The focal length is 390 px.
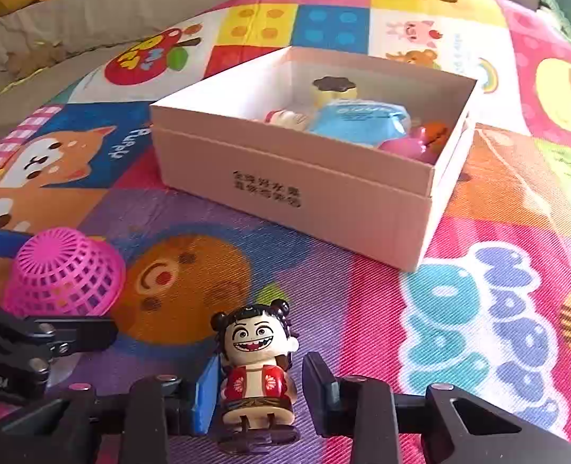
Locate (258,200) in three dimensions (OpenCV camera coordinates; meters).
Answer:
(-0.017, -0.020, 0.253)

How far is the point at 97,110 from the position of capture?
1.494ft

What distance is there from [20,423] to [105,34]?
153.4 cm

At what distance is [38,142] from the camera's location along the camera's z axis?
403mm

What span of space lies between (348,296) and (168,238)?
0.12 m

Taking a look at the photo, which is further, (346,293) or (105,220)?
(105,220)

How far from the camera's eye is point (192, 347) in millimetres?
185

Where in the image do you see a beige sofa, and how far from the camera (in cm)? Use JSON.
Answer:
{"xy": [96, 19], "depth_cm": 120.6}

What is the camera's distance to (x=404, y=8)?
1.558 ft

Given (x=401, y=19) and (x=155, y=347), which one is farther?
(x=401, y=19)

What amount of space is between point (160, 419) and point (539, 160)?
0.41 metres

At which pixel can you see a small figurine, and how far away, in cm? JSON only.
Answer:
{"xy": [257, 369], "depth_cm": 12.2}

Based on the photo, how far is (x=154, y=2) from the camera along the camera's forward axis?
1.14 m

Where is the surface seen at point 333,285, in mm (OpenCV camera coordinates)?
(27, 29, 215)

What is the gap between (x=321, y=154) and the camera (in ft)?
0.69

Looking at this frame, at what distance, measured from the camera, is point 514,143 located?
362 millimetres

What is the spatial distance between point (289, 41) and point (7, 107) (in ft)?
3.00

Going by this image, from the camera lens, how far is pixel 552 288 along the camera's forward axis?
0.662 feet
